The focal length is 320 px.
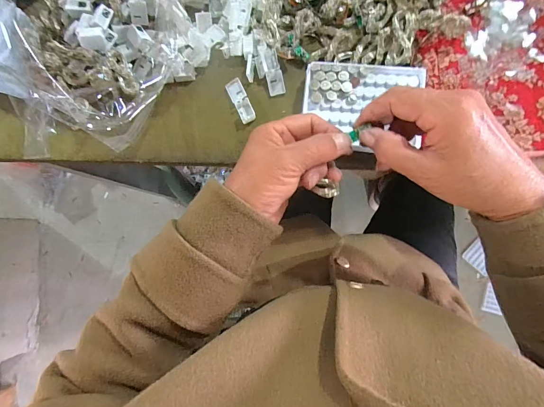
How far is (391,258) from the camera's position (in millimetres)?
402

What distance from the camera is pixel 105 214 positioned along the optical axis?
3.734 ft

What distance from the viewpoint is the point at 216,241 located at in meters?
0.239

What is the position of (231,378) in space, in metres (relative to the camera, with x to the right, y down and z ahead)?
(-0.024, 0.103, 0.187)

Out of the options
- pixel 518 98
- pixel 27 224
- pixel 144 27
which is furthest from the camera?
pixel 27 224

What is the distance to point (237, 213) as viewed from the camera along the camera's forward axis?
23.5cm

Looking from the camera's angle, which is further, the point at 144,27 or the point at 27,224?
the point at 27,224

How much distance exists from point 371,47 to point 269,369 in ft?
1.155

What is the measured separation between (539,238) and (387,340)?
0.119 meters

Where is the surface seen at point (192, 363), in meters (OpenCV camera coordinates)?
(-0.048, 0.096, 0.190)

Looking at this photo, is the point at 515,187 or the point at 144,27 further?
the point at 144,27

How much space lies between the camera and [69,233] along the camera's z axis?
112.1 centimetres

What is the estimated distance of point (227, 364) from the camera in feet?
0.629

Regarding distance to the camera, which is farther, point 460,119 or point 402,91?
point 402,91

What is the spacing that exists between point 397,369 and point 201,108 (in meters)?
0.338

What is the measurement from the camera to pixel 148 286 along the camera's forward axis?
24.4cm

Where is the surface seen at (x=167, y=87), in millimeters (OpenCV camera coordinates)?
(-131, -145, 396)

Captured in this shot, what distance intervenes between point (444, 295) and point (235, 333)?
274 mm

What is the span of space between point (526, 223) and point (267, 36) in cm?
30.8

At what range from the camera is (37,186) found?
41.13 inches

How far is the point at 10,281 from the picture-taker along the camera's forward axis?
3.174 ft

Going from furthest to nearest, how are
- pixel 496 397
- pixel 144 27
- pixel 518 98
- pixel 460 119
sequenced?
pixel 144 27
pixel 518 98
pixel 460 119
pixel 496 397

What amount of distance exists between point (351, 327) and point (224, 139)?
10.23 inches
